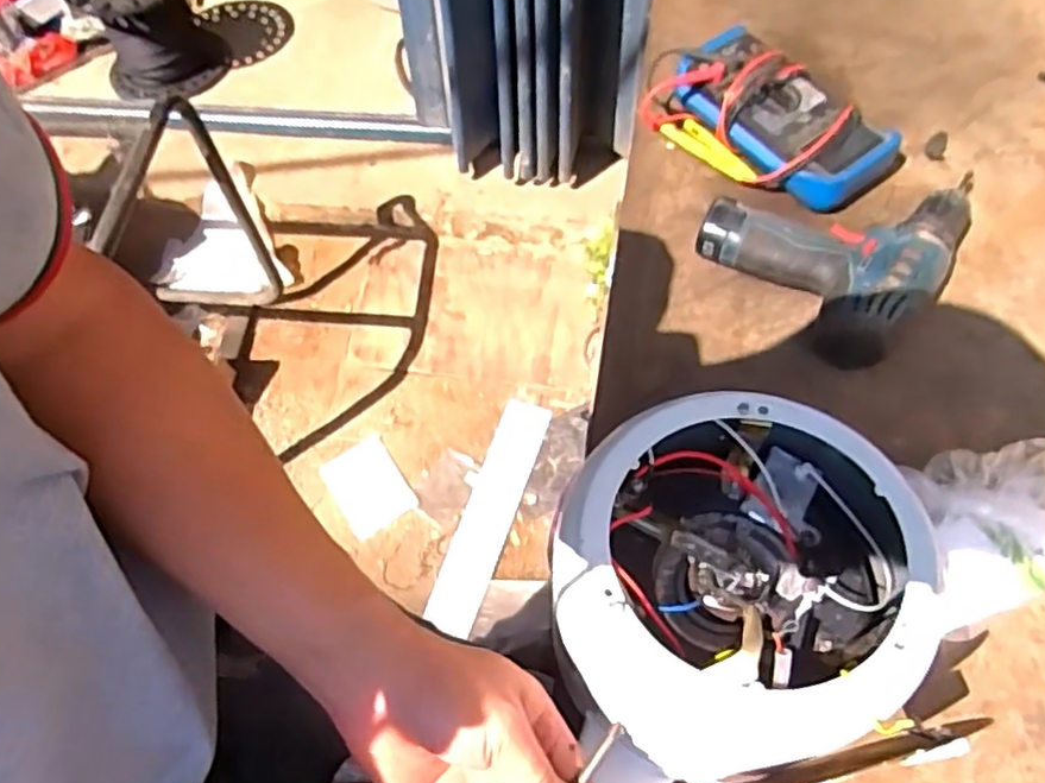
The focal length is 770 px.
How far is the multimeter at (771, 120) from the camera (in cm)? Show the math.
Edges: (663, 58), (864, 194)
True span ≈ 21.5 cm
Apparent span = √((864 − 663)² + (194 − 58)²) = 243 px
Distance from the camera = focal length × true span ÷ apparent span = 770 × 21.5 ÷ 243 = 68.1 cm
